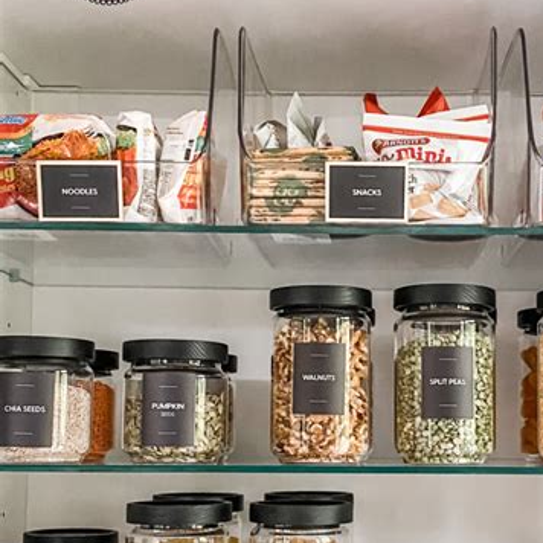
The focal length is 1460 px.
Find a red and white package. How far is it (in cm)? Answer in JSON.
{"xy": [433, 156], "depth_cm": 133.9}
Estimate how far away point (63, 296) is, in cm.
158.1
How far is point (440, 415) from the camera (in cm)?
132.9
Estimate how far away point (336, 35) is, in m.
1.44
